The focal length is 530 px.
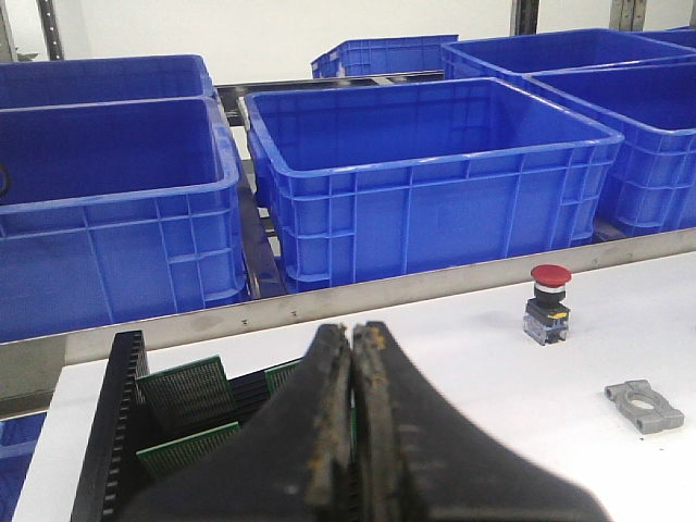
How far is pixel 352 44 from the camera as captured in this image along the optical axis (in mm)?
1826

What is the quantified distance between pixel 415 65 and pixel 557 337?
1.480 m

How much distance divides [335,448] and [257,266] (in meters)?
0.588

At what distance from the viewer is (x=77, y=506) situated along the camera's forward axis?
0.273m

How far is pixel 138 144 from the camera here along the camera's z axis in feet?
2.576

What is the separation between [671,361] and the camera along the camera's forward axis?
52.6 centimetres

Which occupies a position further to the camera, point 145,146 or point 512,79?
point 512,79

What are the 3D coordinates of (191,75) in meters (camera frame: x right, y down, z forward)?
(-0.311, -0.320, 1.064)

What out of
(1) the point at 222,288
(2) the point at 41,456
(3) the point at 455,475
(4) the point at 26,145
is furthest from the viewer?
(4) the point at 26,145

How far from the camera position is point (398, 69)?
1.862 metres

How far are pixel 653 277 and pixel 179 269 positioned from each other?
0.582m

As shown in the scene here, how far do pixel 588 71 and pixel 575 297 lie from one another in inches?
19.80

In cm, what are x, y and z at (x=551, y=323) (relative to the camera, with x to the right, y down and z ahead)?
(20.7, 8.8, 54.6)

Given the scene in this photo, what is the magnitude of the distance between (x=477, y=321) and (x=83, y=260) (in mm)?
419

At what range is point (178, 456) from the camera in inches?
12.87

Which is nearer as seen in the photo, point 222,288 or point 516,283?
point 222,288

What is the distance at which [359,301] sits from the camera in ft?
2.077

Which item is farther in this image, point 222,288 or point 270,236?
point 270,236

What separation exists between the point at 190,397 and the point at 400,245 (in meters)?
0.310

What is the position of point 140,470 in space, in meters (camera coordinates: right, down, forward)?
(-0.128, 0.144, 0.332)

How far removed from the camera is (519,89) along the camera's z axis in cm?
84.5

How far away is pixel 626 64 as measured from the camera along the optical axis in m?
0.994

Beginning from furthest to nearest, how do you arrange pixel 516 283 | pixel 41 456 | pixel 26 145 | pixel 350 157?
pixel 350 157, pixel 26 145, pixel 516 283, pixel 41 456
